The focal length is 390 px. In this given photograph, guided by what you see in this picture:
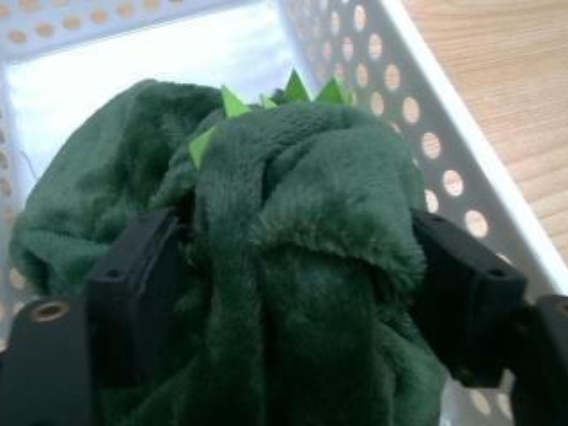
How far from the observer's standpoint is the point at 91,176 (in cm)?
14.2

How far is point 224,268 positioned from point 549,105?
21.1cm

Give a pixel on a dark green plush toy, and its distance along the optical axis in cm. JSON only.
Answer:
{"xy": [297, 205], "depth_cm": 7.7}

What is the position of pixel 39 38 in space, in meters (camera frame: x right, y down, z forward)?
(-0.126, -0.091, 0.187)

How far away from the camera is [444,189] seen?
5.06 inches

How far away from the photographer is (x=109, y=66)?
7.76 inches

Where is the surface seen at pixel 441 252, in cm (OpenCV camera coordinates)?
(3.0, 0.8, 7.8)

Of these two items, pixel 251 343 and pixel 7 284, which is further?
pixel 7 284

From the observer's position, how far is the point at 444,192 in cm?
12.9

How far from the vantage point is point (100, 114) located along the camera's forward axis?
0.165 metres

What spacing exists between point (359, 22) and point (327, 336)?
0.119 metres

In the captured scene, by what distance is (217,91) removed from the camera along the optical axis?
0.459 feet

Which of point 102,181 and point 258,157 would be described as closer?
point 258,157

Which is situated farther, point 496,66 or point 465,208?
point 496,66

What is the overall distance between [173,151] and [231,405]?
0.079 metres

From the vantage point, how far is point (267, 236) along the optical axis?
76mm

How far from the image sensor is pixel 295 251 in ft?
0.258

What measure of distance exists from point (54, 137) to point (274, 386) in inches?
6.59
